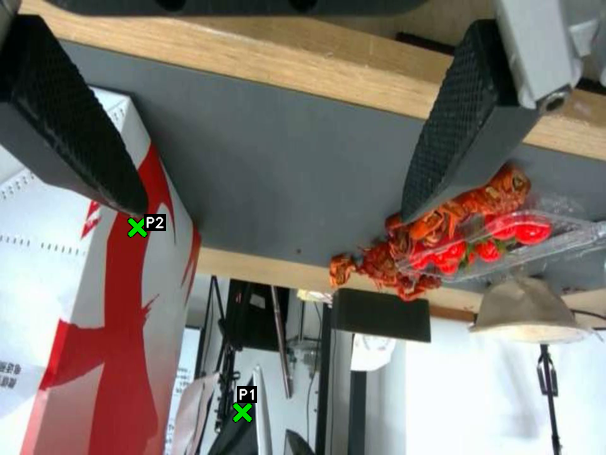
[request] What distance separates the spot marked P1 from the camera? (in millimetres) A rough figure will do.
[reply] 1261 mm
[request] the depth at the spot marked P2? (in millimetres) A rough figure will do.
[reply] 255 mm
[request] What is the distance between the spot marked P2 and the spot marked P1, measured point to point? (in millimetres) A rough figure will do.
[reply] 1166 mm
